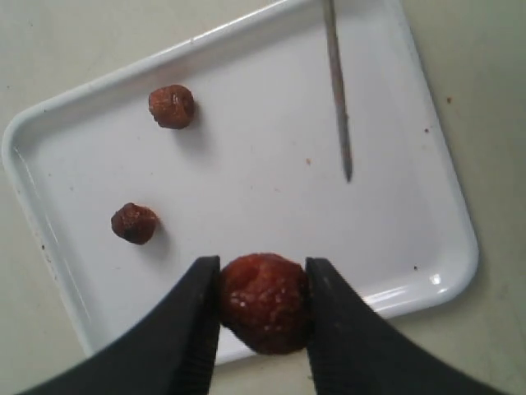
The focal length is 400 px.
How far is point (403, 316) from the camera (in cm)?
25.0
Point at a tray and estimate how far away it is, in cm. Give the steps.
Pixel: (410, 205)
Edge pixels: (43, 254), (441, 127)
Apparent span = √((441 − 43)² + (254 − 127)²) = 418 px
Real span ≈ 26.2 cm
Distance from the camera = focal length × real span ÷ apparent span = 400 × 26.2 ÷ 418 = 25.1 cm
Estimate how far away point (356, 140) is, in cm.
23.8
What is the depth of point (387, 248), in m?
0.245
